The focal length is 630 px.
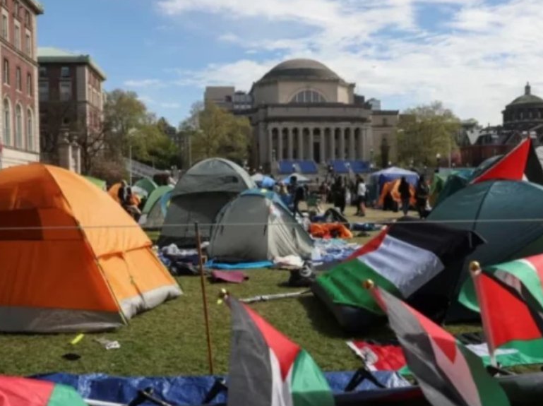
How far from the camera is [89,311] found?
761 centimetres

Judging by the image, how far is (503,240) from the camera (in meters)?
8.35

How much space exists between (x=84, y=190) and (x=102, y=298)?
165 centimetres

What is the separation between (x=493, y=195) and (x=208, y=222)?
7990mm

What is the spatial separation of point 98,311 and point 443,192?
14986mm

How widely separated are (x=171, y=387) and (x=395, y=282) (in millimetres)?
3337

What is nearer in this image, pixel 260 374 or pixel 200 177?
pixel 260 374

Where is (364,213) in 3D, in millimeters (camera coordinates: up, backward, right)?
(-449, -26840, 3950)

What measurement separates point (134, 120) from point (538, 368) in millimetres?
70402

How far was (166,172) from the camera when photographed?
54932mm

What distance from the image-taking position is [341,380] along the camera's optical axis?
535 centimetres

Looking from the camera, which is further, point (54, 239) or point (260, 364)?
point (54, 239)

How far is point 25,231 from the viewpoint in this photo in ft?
25.4

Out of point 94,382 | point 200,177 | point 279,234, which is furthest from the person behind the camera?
point 200,177

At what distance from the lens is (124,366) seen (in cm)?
630

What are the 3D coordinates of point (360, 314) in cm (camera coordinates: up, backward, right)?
(-130, -739, 104)

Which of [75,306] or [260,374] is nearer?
[260,374]

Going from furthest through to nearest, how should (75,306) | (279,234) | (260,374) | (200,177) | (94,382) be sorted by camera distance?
(200,177), (279,234), (75,306), (94,382), (260,374)

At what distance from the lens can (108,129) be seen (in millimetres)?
68047

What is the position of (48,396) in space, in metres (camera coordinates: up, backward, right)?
(-0.92, -2.98, -1.06)

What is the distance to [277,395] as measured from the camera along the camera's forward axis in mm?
3138

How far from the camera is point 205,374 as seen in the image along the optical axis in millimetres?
5969

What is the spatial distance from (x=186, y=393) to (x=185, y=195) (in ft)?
35.2
